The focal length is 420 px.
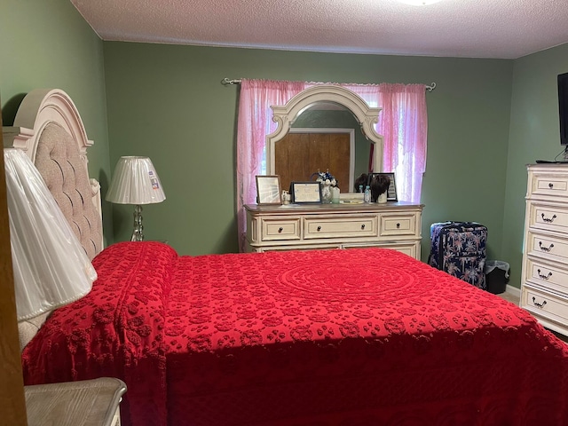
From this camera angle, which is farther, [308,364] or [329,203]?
[329,203]

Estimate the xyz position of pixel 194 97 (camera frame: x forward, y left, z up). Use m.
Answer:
(3.69, 0.78, 1.01)

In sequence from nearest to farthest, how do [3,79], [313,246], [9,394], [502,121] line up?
[9,394] → [3,79] → [313,246] → [502,121]

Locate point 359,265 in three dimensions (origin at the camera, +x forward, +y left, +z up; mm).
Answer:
(2393, -431, -300)

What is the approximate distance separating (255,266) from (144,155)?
186 centimetres

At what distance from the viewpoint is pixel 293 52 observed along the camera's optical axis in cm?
380

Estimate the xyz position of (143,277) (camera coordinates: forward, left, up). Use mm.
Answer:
(1773, 592, -271)

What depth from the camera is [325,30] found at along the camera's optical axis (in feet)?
10.6

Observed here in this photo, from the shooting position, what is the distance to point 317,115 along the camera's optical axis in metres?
3.83

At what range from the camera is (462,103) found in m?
4.16

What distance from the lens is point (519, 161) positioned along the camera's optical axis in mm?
4176

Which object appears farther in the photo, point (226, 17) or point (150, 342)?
point (226, 17)

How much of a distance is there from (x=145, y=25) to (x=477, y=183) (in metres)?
3.40

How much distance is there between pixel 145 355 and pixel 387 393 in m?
0.85

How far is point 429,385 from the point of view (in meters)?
1.54

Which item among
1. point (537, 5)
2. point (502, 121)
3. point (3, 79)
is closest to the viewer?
point (3, 79)

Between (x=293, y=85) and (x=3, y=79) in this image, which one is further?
(x=293, y=85)

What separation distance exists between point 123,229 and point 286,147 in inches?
63.2

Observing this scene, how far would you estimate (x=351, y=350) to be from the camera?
59.1 inches

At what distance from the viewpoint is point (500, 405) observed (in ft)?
5.24

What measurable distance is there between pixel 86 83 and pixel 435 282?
263cm

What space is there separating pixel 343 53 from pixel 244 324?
3076mm

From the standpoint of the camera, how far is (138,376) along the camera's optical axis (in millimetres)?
1335
